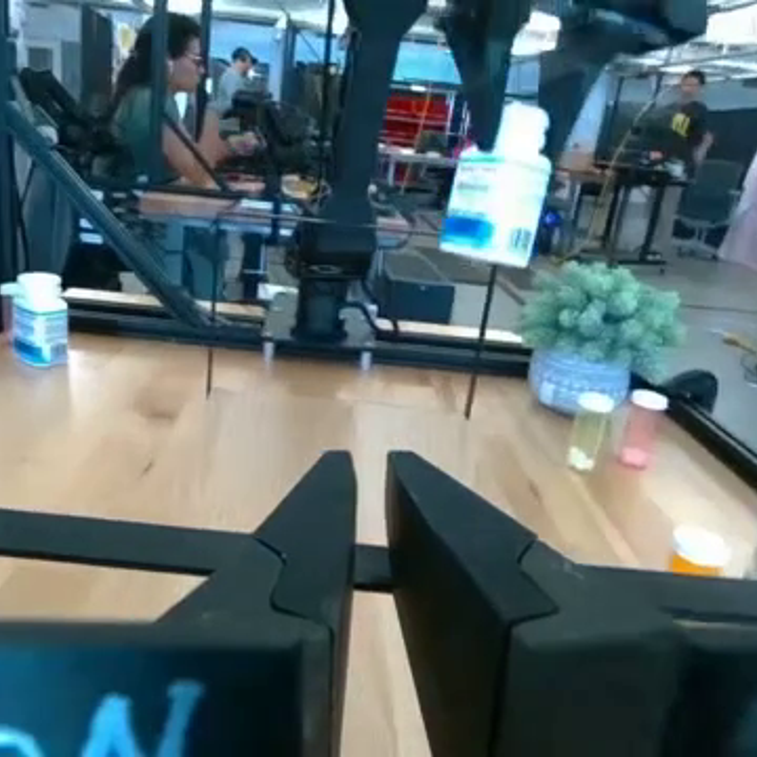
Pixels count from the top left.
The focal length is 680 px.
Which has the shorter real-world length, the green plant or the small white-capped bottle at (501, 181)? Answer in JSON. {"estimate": "small white-capped bottle"}
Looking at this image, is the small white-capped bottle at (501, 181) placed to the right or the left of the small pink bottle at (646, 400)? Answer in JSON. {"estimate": "left"}
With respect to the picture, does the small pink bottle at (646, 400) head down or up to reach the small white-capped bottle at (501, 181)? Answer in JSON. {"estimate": "up"}
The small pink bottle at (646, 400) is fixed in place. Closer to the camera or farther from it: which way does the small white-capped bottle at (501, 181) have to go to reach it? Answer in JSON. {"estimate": "farther"}
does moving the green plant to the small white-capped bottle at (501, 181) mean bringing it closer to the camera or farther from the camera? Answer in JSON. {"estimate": "closer"}
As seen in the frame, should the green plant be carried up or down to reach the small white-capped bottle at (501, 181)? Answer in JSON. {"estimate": "up"}
